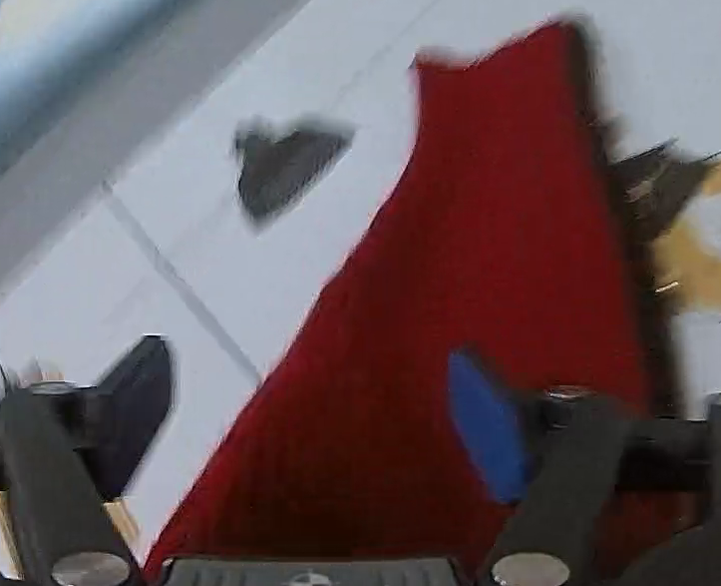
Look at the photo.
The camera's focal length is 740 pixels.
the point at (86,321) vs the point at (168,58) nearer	The point at (86,321).
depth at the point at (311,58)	0.377 m.
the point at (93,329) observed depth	0.332 m.
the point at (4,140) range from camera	0.494 m.
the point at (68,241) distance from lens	0.385 m.
